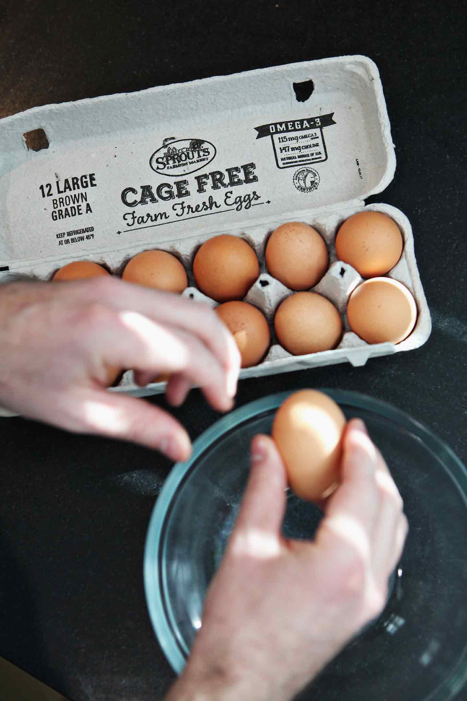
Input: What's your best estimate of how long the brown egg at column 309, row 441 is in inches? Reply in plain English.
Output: Maybe 2.2 inches.
